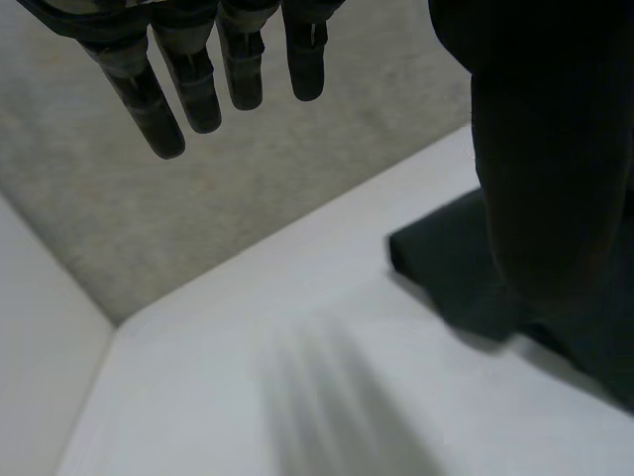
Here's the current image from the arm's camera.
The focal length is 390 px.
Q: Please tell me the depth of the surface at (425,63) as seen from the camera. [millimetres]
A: 717mm.
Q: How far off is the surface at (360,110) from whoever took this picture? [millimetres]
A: 712mm.
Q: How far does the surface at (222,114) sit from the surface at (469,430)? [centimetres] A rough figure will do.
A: 59cm.
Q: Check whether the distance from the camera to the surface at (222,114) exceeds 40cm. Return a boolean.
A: True
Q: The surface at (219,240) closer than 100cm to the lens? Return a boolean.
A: True
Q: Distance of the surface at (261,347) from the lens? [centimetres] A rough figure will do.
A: 43cm.
